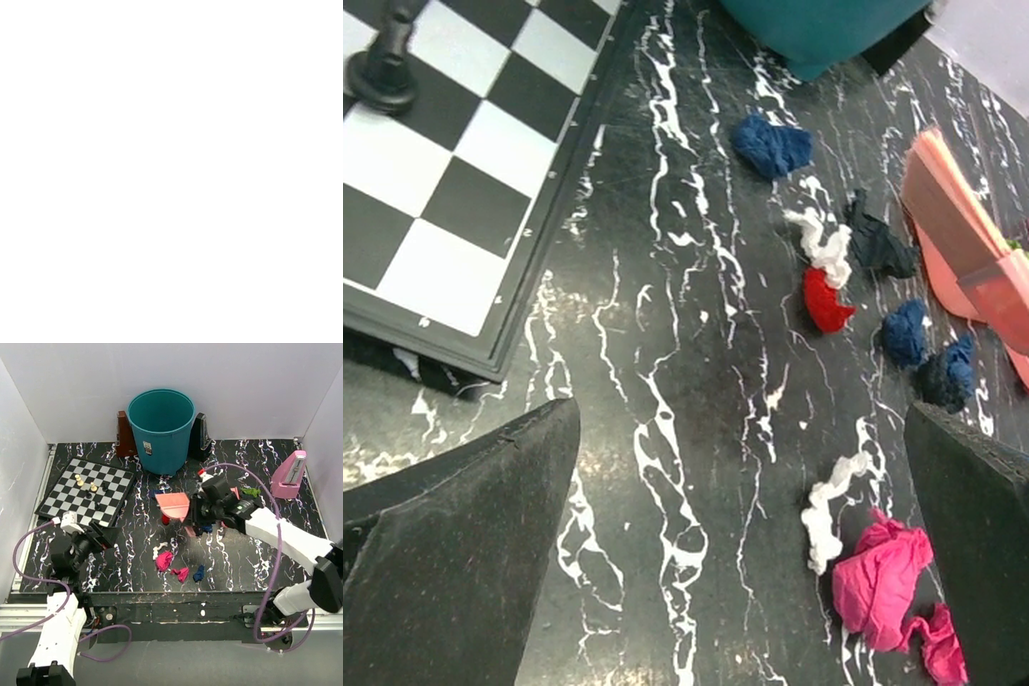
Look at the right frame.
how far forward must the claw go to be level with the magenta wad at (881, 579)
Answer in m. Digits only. 0.015
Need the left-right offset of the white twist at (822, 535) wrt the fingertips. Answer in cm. right by 4.3
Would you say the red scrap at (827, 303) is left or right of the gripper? right
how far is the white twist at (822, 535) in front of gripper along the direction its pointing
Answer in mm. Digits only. 39
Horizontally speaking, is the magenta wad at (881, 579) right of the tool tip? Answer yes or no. yes
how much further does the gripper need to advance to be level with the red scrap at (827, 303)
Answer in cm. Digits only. 17.8
